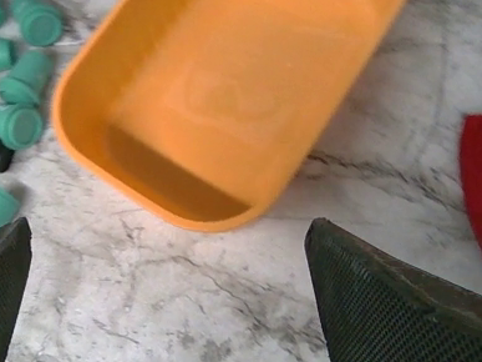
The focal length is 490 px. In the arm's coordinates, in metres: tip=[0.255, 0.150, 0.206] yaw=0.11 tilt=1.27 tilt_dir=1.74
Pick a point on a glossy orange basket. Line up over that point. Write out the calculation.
Glossy orange basket: pixel (202, 92)
Where the gripper would land: (220, 311)
Offset right in the picture ≈ -0.008 m
Offset up in the picture ≈ 0.160 m
Picture right, in the arm's axes = (cos(yaw), sin(yaw)) = (cos(0.11), sin(0.11)) = (0.994, 0.110)
Picture up, in the arm's axes = (-sin(yaw), cos(yaw)) = (-0.110, 0.994)
Move = offset right × picture right + offset up × picture up = -0.008 × (0.994, 0.110) + 0.160 × (-0.110, 0.994) = (-0.026, 0.158) m
Target = tip + move = (0.255, 0.150) + (-0.026, 0.158) = (0.229, 0.308) m
Distance to move = √((-0.026)² + 0.158²) = 0.160 m
Lined up before moving (within 0.02 m)? 0.160 ≥ 0.02, so no
